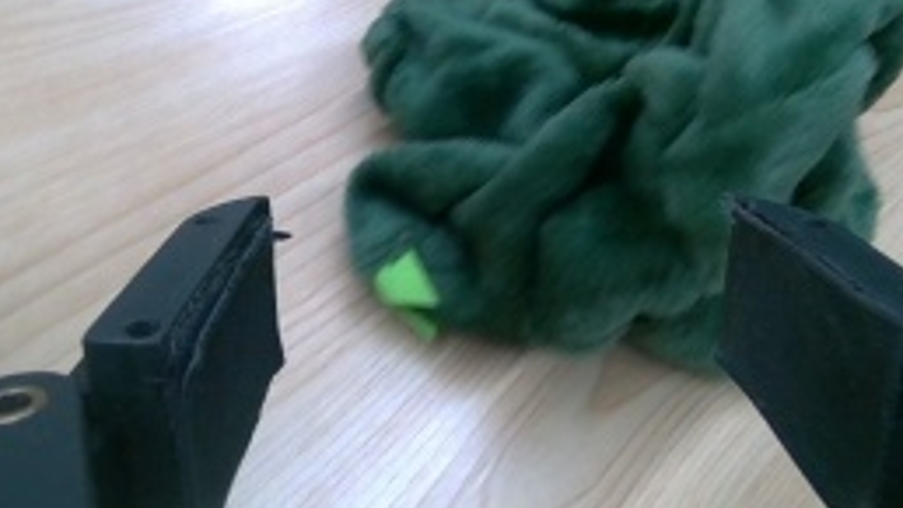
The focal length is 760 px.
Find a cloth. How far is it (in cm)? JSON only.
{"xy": [631, 145], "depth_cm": 17.5}
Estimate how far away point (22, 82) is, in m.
0.252
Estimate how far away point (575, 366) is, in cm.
20.8
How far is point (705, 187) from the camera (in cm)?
16.1
